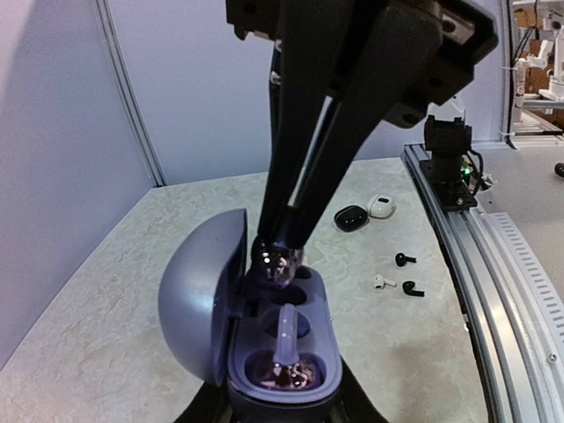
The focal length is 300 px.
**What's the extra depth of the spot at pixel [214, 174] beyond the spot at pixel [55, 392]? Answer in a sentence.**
The difference in camera distance, the spot at pixel [214, 174] minus the spot at pixel [55, 392], is 58.7 centimetres.

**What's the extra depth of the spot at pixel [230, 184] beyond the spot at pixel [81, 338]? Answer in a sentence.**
The difference in camera distance, the spot at pixel [230, 184] minus the spot at pixel [81, 338], is 36.6 centimetres.

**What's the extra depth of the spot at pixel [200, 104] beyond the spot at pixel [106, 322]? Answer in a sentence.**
The difference in camera distance, the spot at pixel [200, 104] minus the spot at pixel [106, 322], is 36.2 centimetres.

